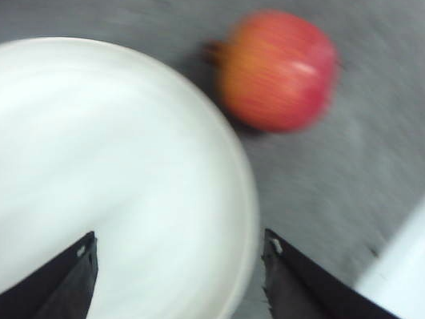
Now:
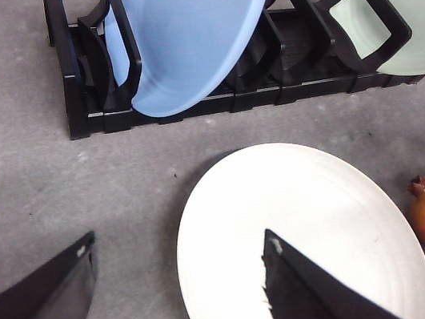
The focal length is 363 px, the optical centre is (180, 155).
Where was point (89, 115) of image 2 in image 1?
out of view
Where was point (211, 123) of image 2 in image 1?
out of view
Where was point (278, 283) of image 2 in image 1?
on the gripper
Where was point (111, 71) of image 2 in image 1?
out of view
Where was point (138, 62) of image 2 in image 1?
out of view
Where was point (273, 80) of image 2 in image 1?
out of view
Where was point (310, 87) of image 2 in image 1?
out of view
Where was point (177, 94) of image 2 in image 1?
out of view
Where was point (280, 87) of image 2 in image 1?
out of view
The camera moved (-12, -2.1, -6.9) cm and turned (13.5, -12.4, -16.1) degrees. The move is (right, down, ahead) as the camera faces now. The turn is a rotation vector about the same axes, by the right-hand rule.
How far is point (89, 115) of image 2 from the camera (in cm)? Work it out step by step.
In image 1: out of view, so can't triangulate
Estimated depth ≈ 30.3 cm
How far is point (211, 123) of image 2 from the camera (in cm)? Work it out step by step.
In image 1: out of view, so can't triangulate
Estimated depth ≈ 35.3 cm
